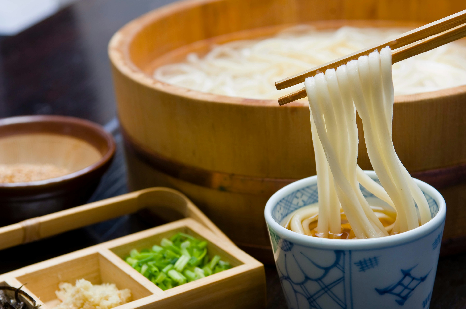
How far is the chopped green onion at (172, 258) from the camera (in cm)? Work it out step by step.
Edge pixels: (125, 259), (231, 267)
Real span ~ 6.3 cm
Span in pixels = sqrt((231 - 125)**2 + (267 - 259)**2) = 106 px
Focal length ~ 1660 px
Distance from the camera = focal length * real span / span in pixels = 1660 * 6.3 / 106 = 98.7 cm
